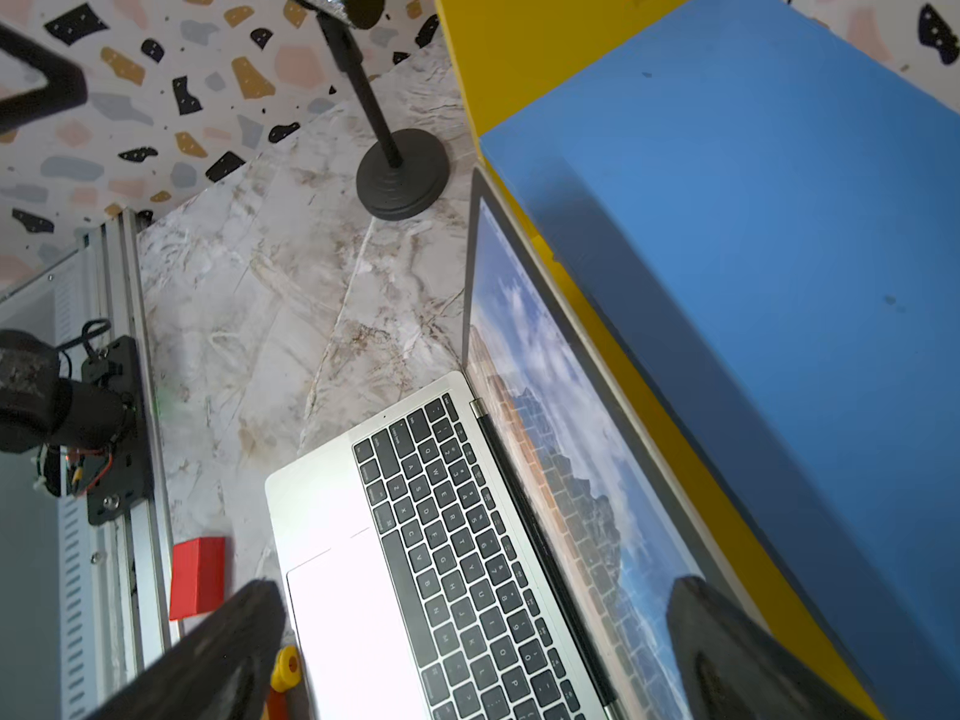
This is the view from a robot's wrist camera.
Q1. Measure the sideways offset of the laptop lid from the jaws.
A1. I'd say 6.1 centimetres to the right.

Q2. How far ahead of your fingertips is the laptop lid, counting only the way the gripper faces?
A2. That'd be 6.2 centimetres.

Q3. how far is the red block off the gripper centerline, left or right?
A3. About 24.8 centimetres to the left, I think.

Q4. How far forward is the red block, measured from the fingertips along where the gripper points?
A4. Approximately 18.8 centimetres.

